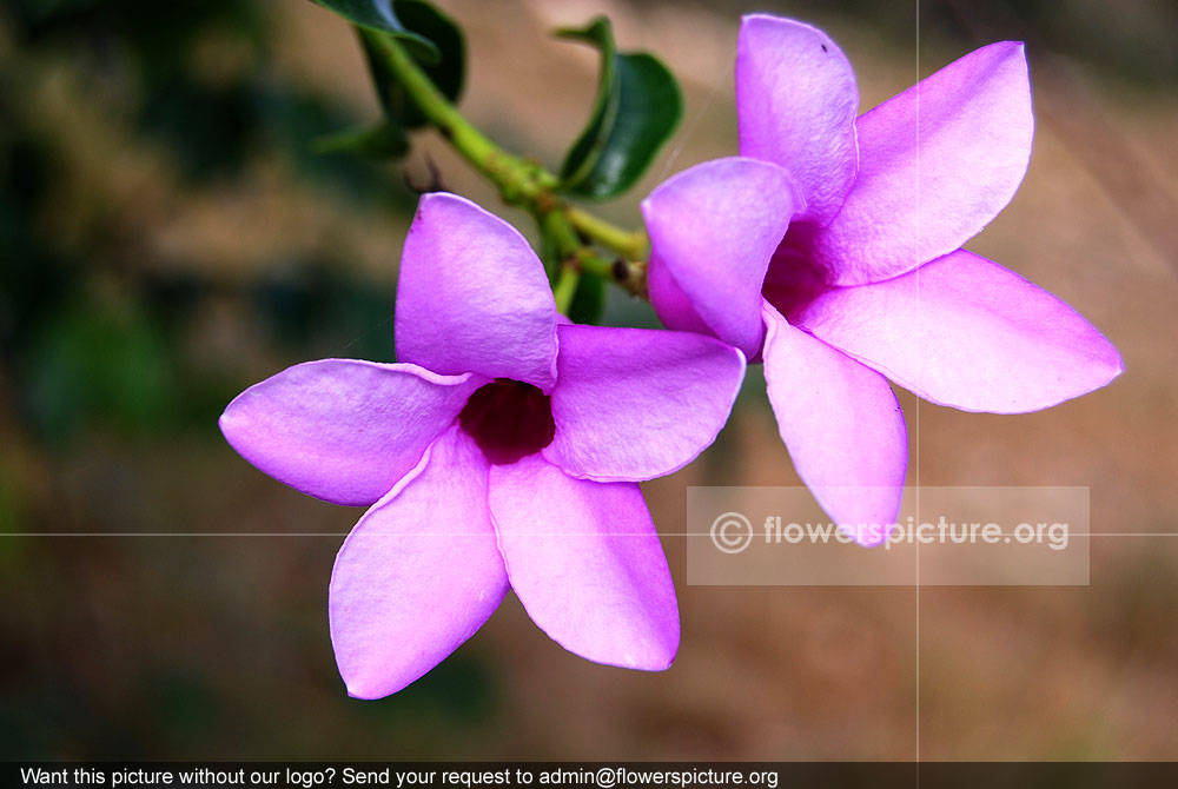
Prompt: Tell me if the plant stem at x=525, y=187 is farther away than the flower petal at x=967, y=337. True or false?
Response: True.

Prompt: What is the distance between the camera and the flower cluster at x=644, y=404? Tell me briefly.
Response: Approximately 16.9 centimeters.

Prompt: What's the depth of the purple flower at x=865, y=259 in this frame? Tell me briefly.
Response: 18.0 centimeters, roughly.

